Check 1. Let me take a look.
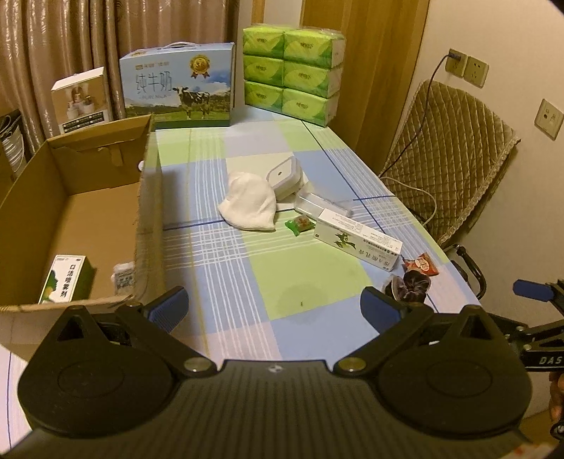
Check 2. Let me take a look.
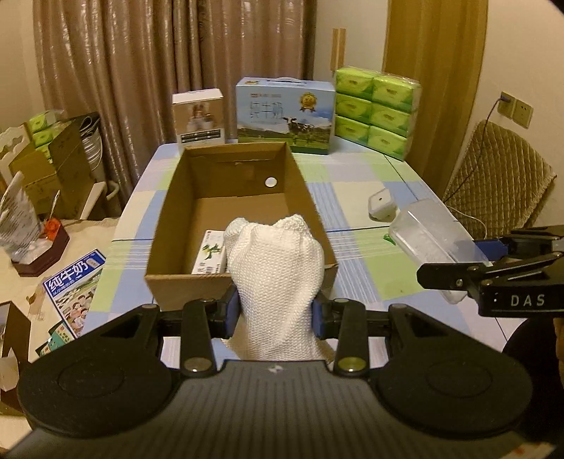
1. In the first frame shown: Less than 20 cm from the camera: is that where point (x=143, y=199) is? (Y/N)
N
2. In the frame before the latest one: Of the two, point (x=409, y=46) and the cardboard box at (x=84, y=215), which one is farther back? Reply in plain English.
Probably point (x=409, y=46).
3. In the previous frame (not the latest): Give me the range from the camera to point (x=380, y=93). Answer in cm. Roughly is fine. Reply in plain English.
84 cm from the camera.
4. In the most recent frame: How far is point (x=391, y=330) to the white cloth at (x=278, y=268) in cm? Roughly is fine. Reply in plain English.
I'd say 6 cm.
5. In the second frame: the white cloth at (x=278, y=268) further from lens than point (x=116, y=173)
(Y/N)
N
